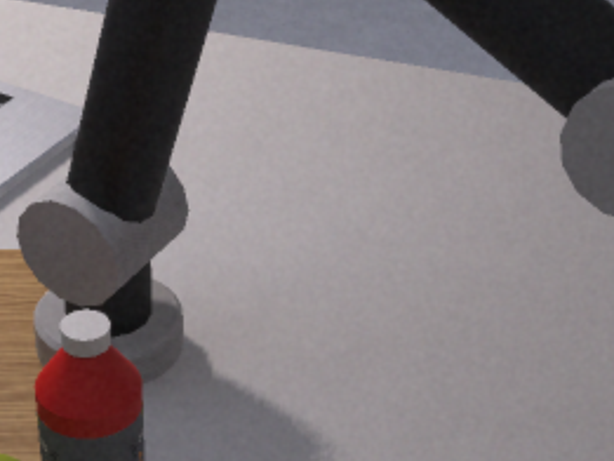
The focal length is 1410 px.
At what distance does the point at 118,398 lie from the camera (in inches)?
33.71

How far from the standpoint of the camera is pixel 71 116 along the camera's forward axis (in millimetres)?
1332

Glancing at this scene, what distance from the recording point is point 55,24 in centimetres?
151.6

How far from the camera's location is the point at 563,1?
2.550ft

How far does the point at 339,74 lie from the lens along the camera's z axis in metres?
1.46

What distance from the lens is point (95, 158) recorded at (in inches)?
36.91

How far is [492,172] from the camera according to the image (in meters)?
1.32

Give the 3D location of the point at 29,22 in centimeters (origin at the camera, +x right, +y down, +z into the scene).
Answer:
(-29.5, -22.0, 151.7)

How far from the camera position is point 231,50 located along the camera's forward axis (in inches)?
58.61

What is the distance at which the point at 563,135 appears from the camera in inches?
31.43

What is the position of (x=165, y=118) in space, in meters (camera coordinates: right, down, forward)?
(-0.091, -0.072, 0.917)
